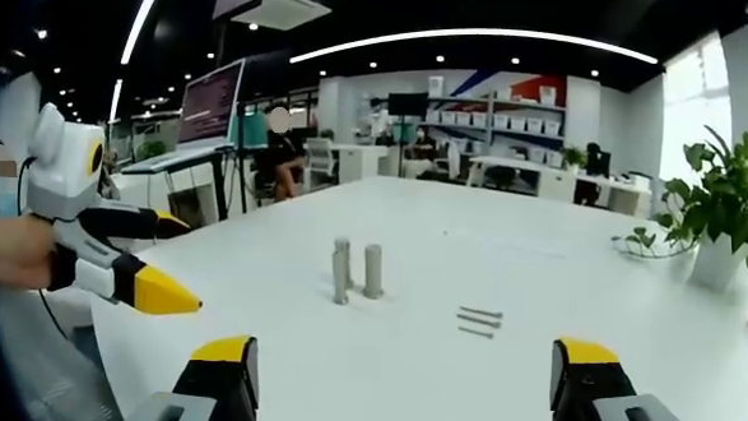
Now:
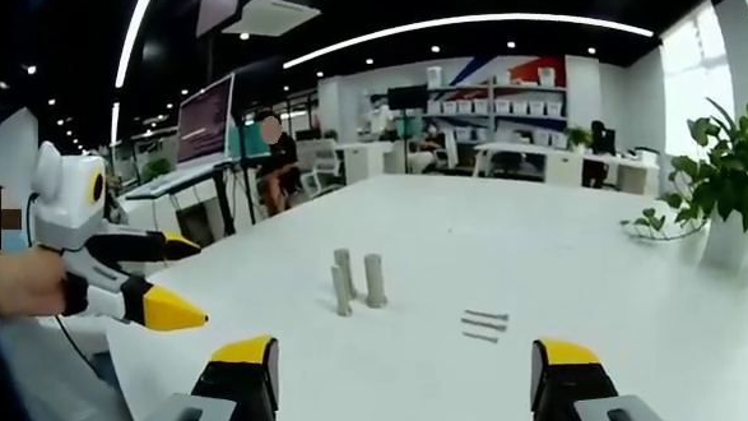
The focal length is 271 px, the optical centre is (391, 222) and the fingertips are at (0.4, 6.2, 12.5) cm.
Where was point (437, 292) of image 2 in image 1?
[433, 288]
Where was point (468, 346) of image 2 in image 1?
[464, 342]
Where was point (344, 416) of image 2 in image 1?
[338, 406]
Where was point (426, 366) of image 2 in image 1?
[422, 358]
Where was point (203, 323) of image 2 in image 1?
[196, 309]
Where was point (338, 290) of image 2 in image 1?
[336, 278]
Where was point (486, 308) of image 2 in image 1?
[481, 306]
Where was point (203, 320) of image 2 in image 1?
[196, 306]
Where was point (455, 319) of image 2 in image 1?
[451, 314]
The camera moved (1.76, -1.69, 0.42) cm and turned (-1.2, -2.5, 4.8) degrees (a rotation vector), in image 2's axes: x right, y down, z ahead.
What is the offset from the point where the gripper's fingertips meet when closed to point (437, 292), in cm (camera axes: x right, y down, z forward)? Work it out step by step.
Match in image 1: (433, 288)
Lens distortion: small
Without the rotation = (433, 288) rotated by (1.2, 2.5, -4.8) degrees = (450, 278)
Parallax in y = 278 - 292 = -14 px
Pixels from centre = 278 - 222 = 56 px
Depth = (focal length · move down - pixels from centre · move ahead) / parallax = (271 · (-1.69) - 56 · 0.42) / (-14) = (-457.99 - 23.52) / (-14) = -481.51 / (-14) = 34.4 cm
Right of the camera ≈ 6.1 cm
Down from the camera ≈ 9.2 cm
From the fingertips = (right, down, depth) - fingertips = (6.1, 9.2, 34.4) - (0.4, 6.2, 12.5) = (5.7, 3.0, 21.9) cm
If I closed now, would that point be between the fingertips? no
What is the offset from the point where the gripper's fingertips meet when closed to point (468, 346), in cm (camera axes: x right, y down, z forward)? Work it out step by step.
Match in image 1: (464, 342)
Lens distortion: noticeable, but triangulation still works here
Without the rotation = (464, 342) rotated by (1.2, 2.5, -4.8) degrees = (486, 330)
Parallax in x = 486 - 468 = 18 px
Pixels from centre = 486 - 391 = 95 px
Depth = (focal length · move right - pixels from centre · move ahead) / parallax = (271 · 1.76 - 95 · 0.42) / 18 = (476.96 - 39.9) / 18 = 437.06 / 18 = 24.3 cm
Right of the camera ≈ 7.7 cm
Down from the camera ≈ 12.3 cm
From the fingertips = (right, down, depth) - fingertips = (7.7, 12.3, 24.3) - (0.4, 6.2, 12.5) = (7.3, 6.1, 11.8) cm
If I closed now, would that point be between the fingertips? no
